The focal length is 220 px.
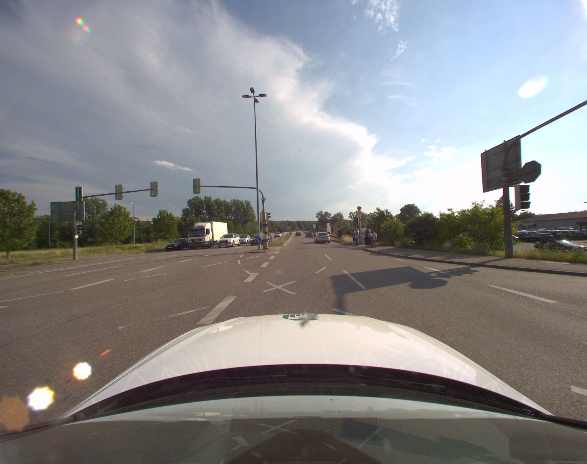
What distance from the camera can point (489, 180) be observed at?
1189cm

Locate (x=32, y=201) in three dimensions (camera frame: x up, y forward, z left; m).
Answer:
(3.76, 28.26, 34.04)

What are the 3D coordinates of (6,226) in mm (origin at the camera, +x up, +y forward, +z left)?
(471, 25301, 33536)

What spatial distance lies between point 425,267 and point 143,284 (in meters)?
9.96

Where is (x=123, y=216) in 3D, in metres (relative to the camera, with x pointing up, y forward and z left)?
(2.61, 41.75, 33.17)

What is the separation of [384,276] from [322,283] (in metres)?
2.30

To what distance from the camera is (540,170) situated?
9138mm

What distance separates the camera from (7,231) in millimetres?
26608

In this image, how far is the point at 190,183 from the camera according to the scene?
1840 centimetres

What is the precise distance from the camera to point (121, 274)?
936 cm

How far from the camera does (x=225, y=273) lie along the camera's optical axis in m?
8.34

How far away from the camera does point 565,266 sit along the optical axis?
327 inches

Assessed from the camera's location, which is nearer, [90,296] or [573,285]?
[90,296]

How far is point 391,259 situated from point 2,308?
13.3 metres

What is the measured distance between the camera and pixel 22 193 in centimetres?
2730

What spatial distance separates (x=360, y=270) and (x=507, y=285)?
4.11 meters

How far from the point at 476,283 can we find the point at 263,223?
556 inches

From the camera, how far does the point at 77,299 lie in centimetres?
532

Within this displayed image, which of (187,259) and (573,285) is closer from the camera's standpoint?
(573,285)

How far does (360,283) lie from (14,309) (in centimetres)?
817

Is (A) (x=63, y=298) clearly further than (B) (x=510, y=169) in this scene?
No

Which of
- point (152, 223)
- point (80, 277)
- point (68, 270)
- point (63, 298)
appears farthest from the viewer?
point (152, 223)

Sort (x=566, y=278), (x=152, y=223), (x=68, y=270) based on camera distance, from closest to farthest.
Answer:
(x=566, y=278) < (x=68, y=270) < (x=152, y=223)
